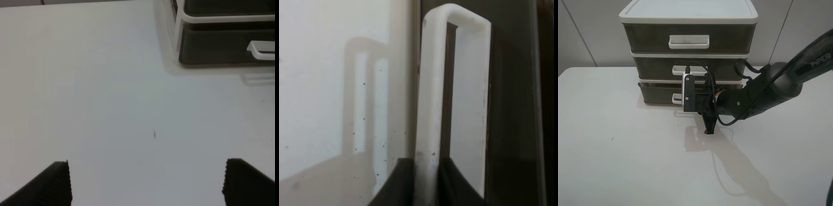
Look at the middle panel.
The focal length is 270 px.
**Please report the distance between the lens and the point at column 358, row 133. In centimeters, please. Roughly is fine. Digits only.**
15

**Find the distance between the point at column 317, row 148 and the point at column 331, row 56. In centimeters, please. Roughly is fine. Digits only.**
5

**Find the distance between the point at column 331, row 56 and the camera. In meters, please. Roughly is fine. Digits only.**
0.14

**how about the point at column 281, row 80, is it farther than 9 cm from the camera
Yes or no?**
Yes

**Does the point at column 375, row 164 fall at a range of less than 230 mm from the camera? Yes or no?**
Yes

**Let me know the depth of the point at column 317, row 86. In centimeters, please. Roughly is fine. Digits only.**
13

